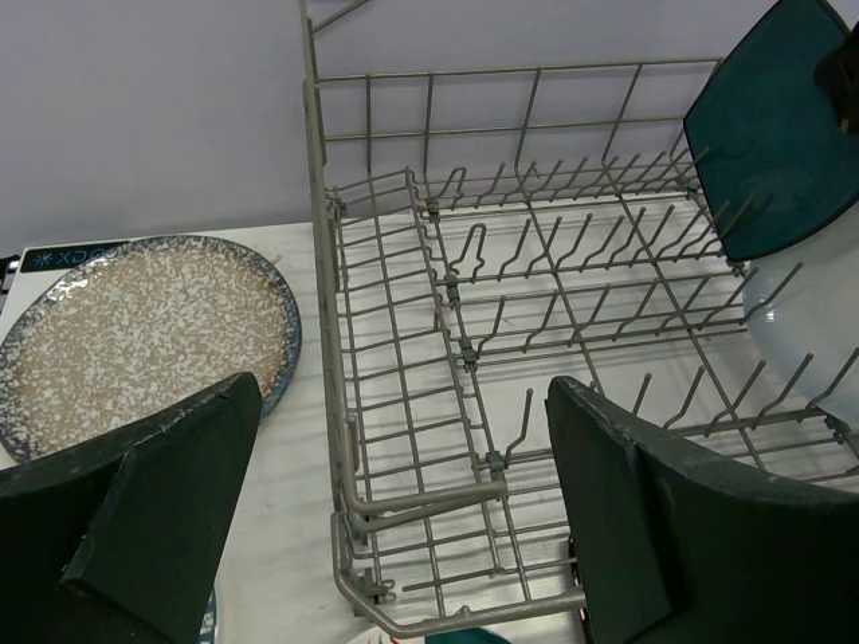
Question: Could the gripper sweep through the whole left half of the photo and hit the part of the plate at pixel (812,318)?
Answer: No

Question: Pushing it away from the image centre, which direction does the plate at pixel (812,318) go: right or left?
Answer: Right

